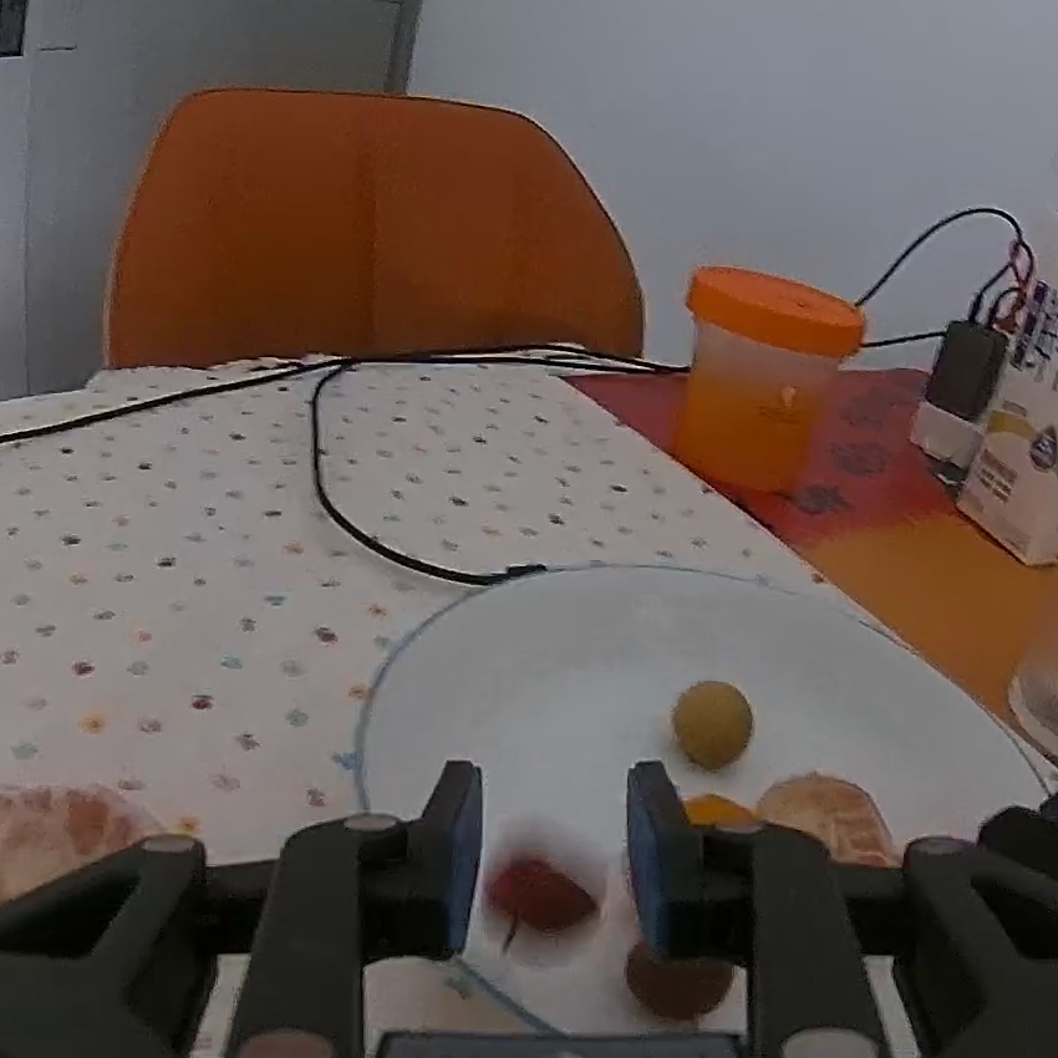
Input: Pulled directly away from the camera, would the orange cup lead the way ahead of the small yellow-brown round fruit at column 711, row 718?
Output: yes
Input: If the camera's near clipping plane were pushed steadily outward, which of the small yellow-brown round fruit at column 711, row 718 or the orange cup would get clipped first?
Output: the small yellow-brown round fruit
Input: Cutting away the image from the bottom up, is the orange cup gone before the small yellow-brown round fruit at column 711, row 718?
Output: no
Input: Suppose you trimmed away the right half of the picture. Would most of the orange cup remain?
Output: no
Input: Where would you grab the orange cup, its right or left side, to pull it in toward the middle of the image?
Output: left
